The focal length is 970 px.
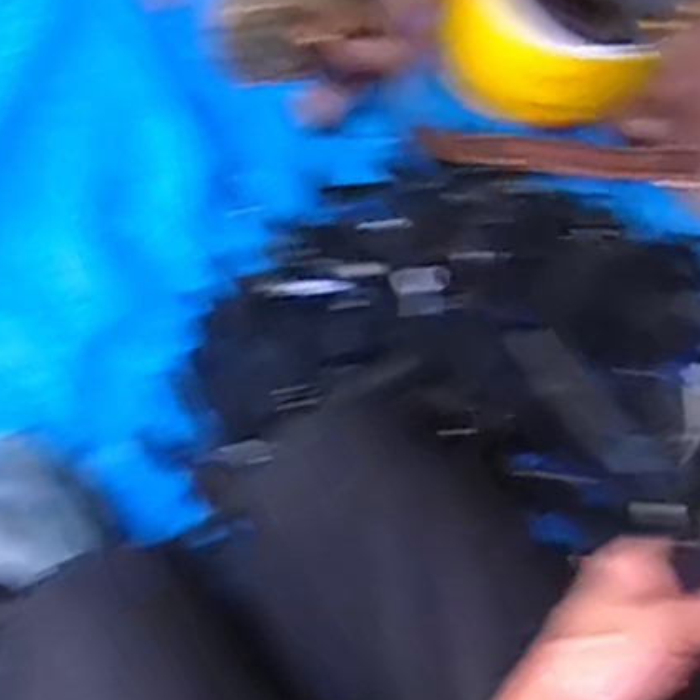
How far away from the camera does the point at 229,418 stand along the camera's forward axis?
33.37 inches

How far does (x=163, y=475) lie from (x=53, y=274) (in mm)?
220

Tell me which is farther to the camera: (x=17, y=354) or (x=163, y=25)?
(x=163, y=25)

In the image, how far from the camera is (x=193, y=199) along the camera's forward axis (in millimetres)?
924

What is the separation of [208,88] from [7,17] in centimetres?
24.1

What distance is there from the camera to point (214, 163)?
935 mm

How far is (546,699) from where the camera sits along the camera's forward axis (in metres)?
0.373

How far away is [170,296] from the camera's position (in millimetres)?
892

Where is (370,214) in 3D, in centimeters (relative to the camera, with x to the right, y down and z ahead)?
(1.9, -12.4, 89.1)

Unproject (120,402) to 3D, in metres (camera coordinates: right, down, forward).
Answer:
(-0.202, 0.046, 0.850)

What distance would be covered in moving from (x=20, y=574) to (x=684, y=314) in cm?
60.5

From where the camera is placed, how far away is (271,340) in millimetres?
855

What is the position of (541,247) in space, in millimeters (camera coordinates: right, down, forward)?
(171, -91, 870)

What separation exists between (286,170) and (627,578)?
24.50 inches

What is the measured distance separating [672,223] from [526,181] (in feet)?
0.448

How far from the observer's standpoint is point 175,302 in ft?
2.920

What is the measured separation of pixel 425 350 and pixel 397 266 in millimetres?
77

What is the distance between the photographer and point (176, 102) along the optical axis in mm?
958

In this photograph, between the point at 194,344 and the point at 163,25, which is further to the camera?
the point at 163,25

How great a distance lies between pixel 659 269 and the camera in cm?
87.8

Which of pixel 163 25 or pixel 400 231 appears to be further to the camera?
pixel 163 25
